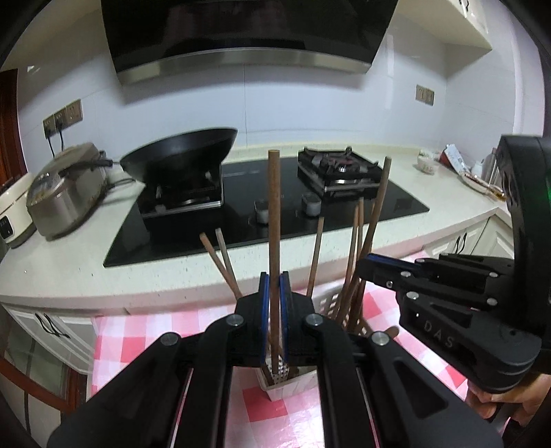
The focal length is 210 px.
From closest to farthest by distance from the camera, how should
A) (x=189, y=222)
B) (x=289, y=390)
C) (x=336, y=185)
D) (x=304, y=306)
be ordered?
(x=304, y=306) < (x=289, y=390) < (x=189, y=222) < (x=336, y=185)

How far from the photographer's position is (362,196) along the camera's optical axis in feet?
1.71

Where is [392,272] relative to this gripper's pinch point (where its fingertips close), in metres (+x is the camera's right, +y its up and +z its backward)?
(0.083, 0.003, 0.000)

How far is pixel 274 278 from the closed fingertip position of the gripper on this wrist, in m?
0.008

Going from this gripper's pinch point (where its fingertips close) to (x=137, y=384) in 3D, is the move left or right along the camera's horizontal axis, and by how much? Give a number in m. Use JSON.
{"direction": "left", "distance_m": 0.041}

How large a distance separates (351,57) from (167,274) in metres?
0.86

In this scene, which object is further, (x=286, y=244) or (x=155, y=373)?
(x=286, y=244)

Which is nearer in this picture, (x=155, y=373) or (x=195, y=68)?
(x=155, y=373)

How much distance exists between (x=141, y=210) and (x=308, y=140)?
689 millimetres

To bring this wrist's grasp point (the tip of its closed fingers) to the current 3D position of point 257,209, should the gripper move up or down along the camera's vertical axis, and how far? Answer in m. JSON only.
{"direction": "up", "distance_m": 0.068}

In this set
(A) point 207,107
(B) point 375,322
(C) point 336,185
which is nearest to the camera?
(B) point 375,322

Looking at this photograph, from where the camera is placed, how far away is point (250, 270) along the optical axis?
13.04 inches

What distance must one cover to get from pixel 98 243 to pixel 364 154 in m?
1.02

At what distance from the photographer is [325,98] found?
73.9 cm

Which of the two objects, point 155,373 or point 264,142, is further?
point 264,142

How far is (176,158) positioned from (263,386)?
15.18 inches

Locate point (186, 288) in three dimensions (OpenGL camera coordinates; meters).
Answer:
(-0.137, -0.096, -0.301)

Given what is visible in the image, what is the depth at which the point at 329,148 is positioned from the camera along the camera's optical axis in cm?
84.1

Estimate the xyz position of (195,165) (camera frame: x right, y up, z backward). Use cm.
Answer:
(-16.5, 12.8, -40.8)

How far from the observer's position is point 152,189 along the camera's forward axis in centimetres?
44.9

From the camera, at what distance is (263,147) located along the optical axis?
0.80 meters

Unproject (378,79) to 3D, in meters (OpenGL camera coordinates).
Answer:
(0.479, 0.679, -0.715)

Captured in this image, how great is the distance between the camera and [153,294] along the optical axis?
292 millimetres

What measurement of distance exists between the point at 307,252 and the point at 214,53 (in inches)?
25.04

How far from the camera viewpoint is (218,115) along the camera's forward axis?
2.264ft

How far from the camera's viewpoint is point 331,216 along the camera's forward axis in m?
0.45

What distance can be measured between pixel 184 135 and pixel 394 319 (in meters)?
0.72
